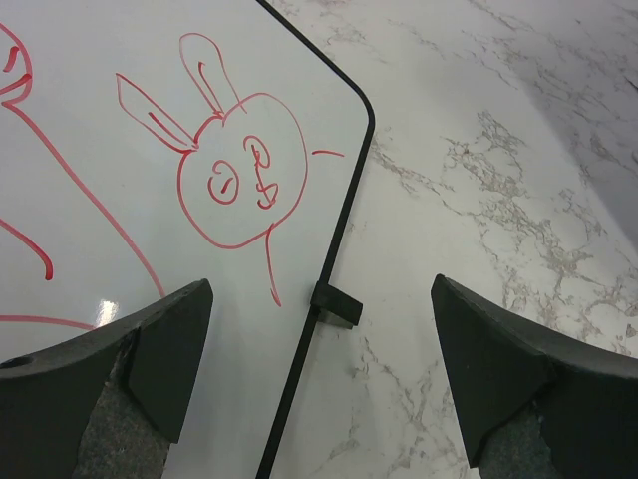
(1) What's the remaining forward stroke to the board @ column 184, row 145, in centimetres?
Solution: 7.5 centimetres
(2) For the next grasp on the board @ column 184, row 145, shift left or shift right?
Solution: Left
